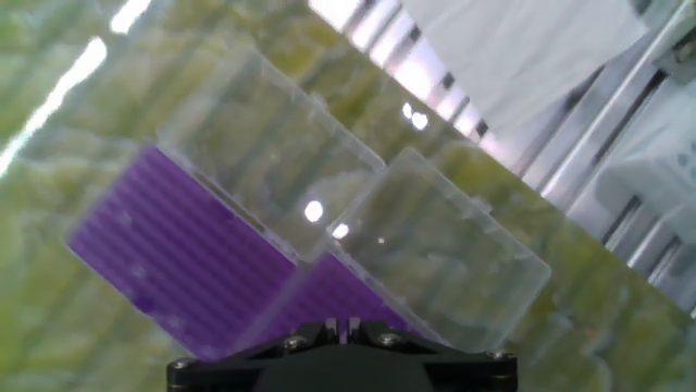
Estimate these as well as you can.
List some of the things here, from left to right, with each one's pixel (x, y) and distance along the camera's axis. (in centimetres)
purple plastic box: [182, 257], 29.4 cm
white plastic container: [249, 134], 34.1 cm
white plastic container: [444, 264], 34.1 cm
white paper: [513, 59], 35.0 cm
metal rack: [562, 152], 35.0 cm
white plastic container: [657, 159], 31.0 cm

